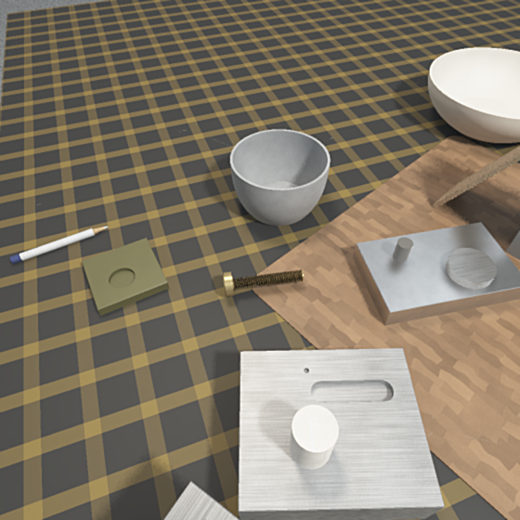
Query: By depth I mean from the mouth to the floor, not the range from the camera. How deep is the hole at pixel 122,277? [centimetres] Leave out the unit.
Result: 0.4
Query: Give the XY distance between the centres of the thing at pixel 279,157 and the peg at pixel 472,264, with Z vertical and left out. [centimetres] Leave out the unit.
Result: 21.0
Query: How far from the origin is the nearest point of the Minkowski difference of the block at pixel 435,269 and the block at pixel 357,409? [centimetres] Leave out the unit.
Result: 4.4
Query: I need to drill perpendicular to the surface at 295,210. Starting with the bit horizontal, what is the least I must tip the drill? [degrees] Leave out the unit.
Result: 11
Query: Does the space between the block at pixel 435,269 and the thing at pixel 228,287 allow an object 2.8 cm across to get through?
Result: Yes.
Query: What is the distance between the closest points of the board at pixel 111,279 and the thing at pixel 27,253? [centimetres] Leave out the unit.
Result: 3.7
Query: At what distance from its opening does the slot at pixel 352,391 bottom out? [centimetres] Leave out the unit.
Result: 0.6
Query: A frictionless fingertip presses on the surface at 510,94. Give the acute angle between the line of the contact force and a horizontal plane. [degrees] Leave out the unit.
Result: 50
